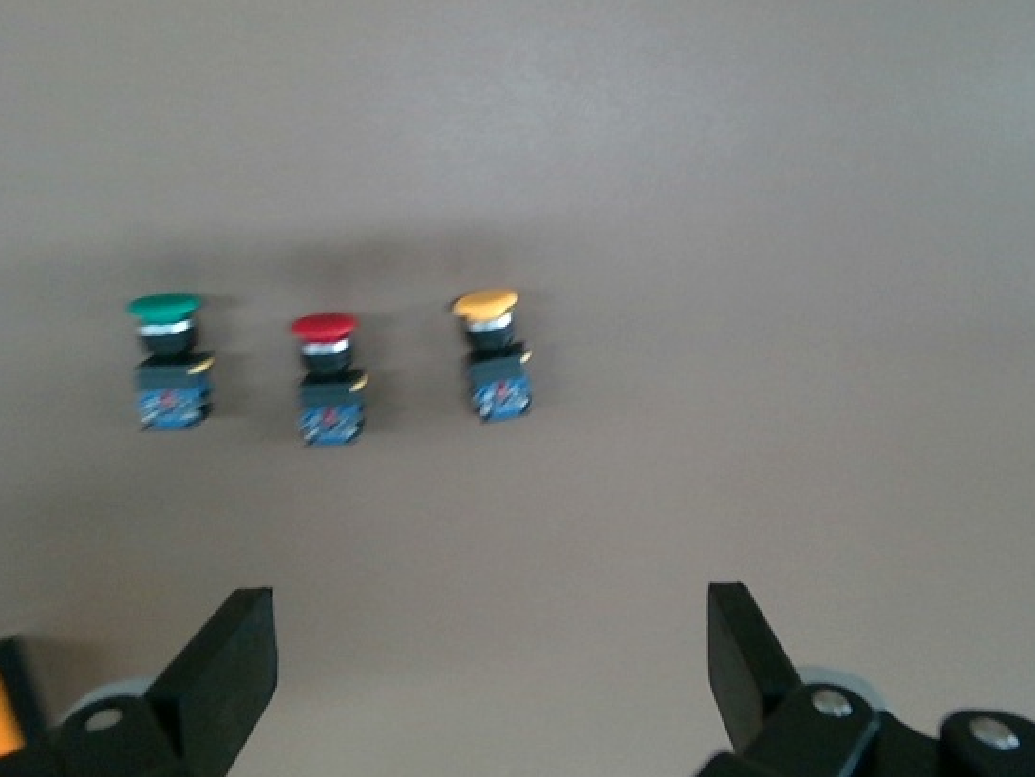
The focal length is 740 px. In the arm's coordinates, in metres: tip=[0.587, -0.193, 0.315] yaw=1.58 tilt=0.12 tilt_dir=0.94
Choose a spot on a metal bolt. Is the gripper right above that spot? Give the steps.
Metal bolt: at (988, 730)
Going straight down, the gripper lands at: (469, 336)
Error right in the image: about 0.061 m
Error up in the image: about 0.020 m (measured parallel to the ground, though from here the point appears below the landing spot)
Image right, in the arm's axes = (cos(yaw), sin(yaw)) = (cos(1.58), sin(1.58)) = (-0.009, 1.000)
Image up, in the arm's axes = (-sin(yaw), cos(yaw)) = (-1.000, -0.009)
Move = error right * image right + error up * image up = 0.061 * (-0.009, 1.000) + 0.020 * (-1.000, -0.009) = (-0.021, 0.061) m
Goal = tip + move = (0.587, -0.193) + (-0.021, 0.061) = (0.566, -0.132) m
Length of the move = sqrt((-0.021)^2 + 0.061^2) = 0.065 m
Lined up (within 0.02 m)? 0.065 >= 0.02, so no
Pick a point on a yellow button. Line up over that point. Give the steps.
Yellow button: at (490, 303)
Going straight down, the gripper lands at: (469, 336)
Error right in the image: about 0.013 m
Error up in the image: about 0.021 m
Image right, in the arm's axes = (cos(yaw), sin(yaw)) = (cos(1.58), sin(1.58)) = (-0.009, 1.000)
Image up, in the arm's axes = (-sin(yaw), cos(yaw)) = (-1.000, -0.009)
Move = error right * image right + error up * image up = 0.013 * (-0.009, 1.000) + 0.021 * (-1.000, -0.009) = (-0.021, 0.013) m
Goal = tip + move = (0.587, -0.193) + (-0.021, 0.013) = (0.566, -0.180) m
Length of the move = sqrt((-0.021)^2 + 0.013^2) = 0.025 m
Lined up before the move (within 0.02 m)? 0.025 >= 0.02, so no
